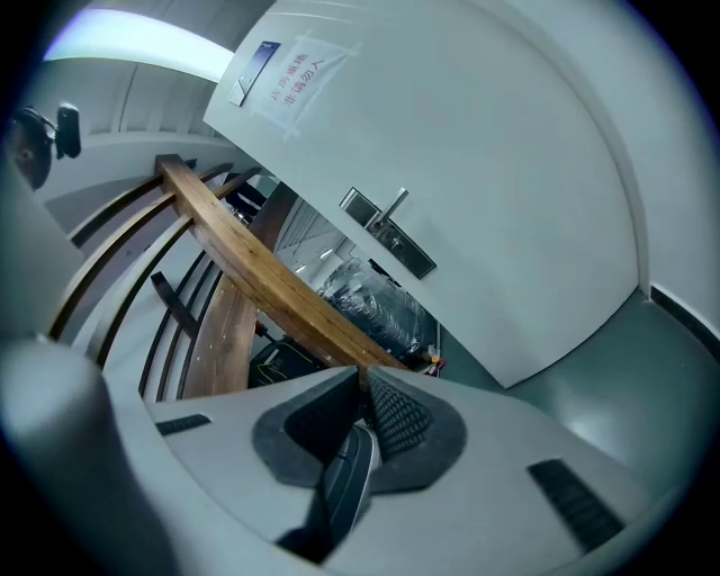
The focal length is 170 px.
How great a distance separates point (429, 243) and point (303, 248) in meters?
4.20

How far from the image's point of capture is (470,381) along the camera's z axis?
0.90 meters

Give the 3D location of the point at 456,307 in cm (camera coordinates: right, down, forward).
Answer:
(32.6, 7.8, 53.9)

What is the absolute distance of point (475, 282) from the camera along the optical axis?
48.2 cm

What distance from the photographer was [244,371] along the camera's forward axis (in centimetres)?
48.1

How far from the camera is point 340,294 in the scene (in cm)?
116.9

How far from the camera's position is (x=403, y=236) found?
481 millimetres

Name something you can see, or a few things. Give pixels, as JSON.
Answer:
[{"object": "key", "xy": [348, 484]}]

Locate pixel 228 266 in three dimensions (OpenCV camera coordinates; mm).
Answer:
(-559, -80, 611)

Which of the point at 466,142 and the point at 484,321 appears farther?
the point at 484,321

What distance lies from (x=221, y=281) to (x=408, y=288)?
0.77m

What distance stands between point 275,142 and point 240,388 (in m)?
0.83

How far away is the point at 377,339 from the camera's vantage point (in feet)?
4.07

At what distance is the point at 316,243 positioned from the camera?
450.0 cm

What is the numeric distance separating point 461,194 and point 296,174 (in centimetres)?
50.0

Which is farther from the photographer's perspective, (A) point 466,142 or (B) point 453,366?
(B) point 453,366

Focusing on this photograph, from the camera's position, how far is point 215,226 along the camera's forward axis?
0.56 metres

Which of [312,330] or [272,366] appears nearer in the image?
[312,330]
